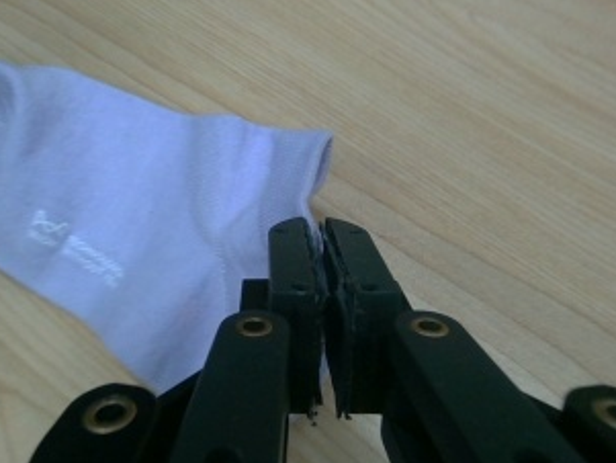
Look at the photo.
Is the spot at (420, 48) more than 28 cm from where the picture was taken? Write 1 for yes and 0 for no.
0
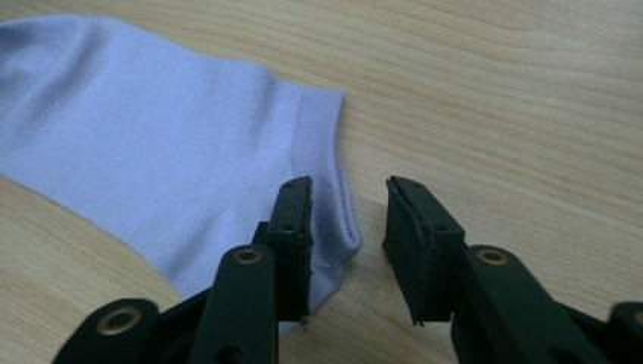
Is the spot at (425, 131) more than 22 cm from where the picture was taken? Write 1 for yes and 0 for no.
0
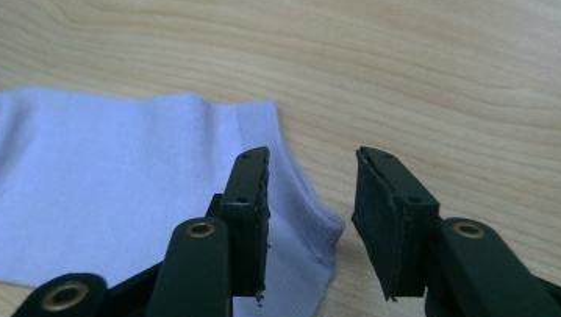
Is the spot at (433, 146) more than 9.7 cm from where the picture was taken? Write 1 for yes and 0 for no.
1
